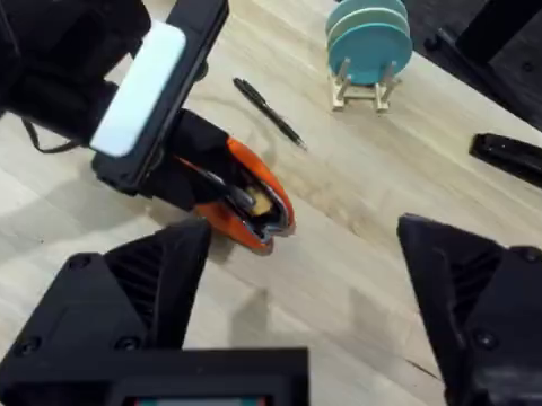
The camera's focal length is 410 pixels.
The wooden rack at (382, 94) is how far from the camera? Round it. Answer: Estimated at 60 cm.
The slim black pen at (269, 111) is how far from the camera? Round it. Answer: Estimated at 59 cm.
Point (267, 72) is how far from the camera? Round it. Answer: Estimated at 61 cm.
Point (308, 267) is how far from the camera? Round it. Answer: Estimated at 54 cm.
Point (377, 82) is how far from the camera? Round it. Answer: Estimated at 60 cm.
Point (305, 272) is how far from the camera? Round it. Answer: Estimated at 54 cm.
